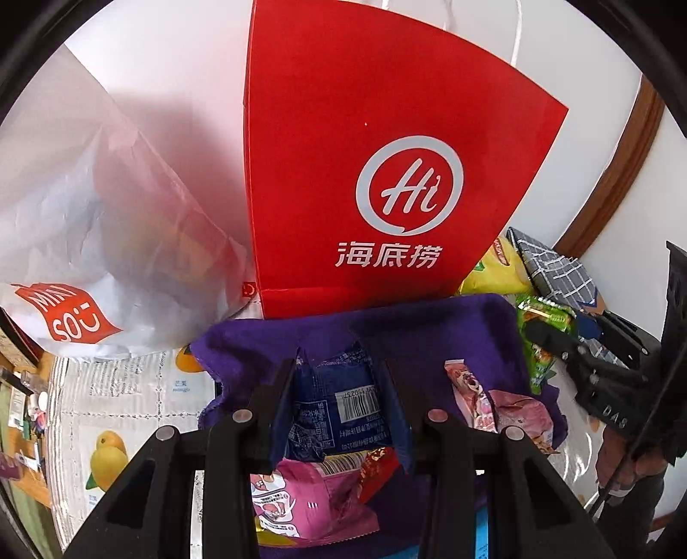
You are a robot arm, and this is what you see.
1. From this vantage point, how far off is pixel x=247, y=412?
Roughly 0.075 metres.
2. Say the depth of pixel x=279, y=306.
It's about 0.245 metres away.
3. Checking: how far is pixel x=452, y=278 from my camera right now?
It's about 0.261 metres away.
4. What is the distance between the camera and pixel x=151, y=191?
0.132 metres, roughly.
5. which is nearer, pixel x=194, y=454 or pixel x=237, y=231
Pixel x=194, y=454 is nearer the lens.
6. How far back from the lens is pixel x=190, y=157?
Its depth is about 0.194 metres.
